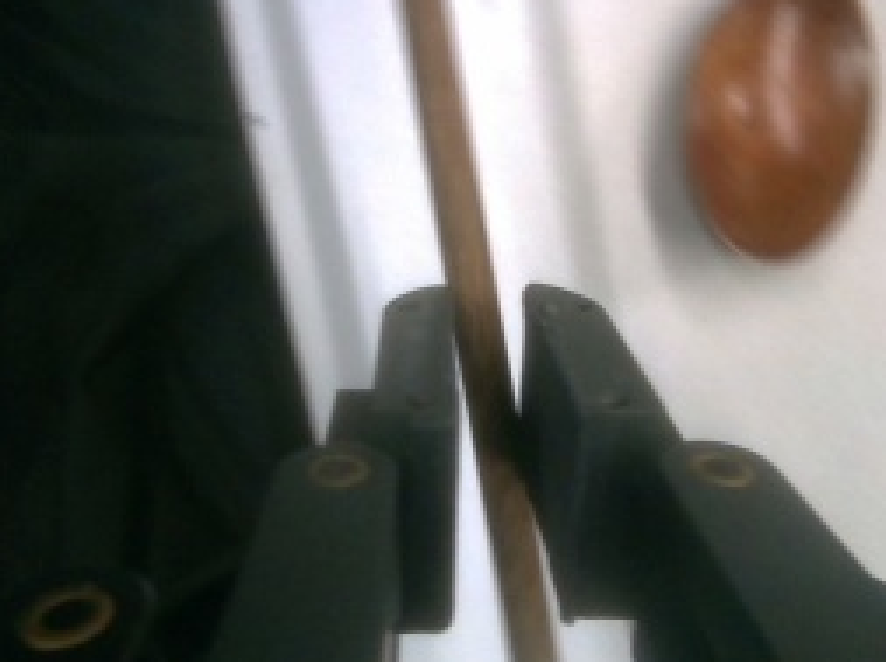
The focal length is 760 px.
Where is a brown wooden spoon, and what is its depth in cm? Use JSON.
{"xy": [782, 71], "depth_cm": 15.5}
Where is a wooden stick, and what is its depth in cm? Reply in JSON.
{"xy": [495, 415], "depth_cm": 9.2}
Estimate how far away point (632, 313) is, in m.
0.171
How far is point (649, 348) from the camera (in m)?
0.171
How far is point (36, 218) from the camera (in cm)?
20.7
